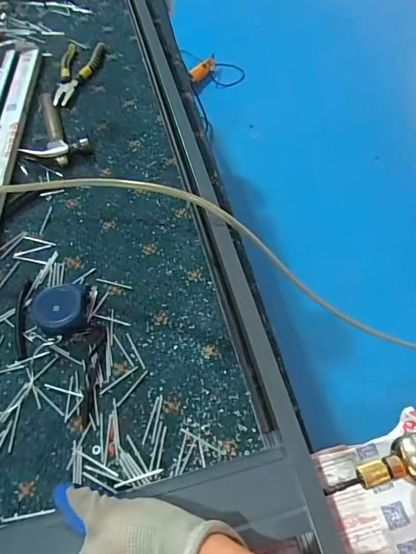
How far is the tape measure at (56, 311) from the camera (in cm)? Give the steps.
Edge pixels: (29, 311), (87, 311)
Real span across the line of sight ~ 7.2 cm
Span in pixels = 87 - 29 = 58 px
Focal length ~ 430 px
Depth = focal length * real span / span in pixels = 430 * 7.2 / 58 = 53.4 cm
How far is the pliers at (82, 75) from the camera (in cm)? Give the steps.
Edge pixels: (100, 42), (60, 107)
Real span across the line of sight ~ 14.6 cm
Span in pixels = sqrt((100 - 60)**2 + (107 - 42)**2) = 76 px
Depth = focal length * real span / span in pixels = 430 * 14.6 / 76 = 82.6 cm
